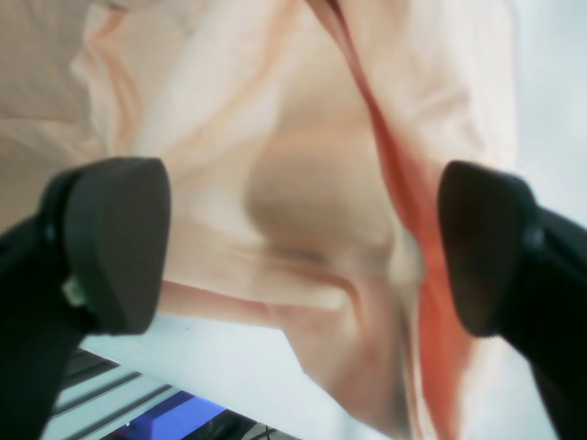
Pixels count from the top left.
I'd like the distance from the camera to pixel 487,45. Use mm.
Close to 155 mm.
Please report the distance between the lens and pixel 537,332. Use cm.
6.9 cm.
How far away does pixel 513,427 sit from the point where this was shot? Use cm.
I'd estimate 15.9 cm.
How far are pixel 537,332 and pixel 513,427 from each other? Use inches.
That's roughly 4.6 in.
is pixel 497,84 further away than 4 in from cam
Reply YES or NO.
YES
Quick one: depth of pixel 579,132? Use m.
Looks like 0.146 m.
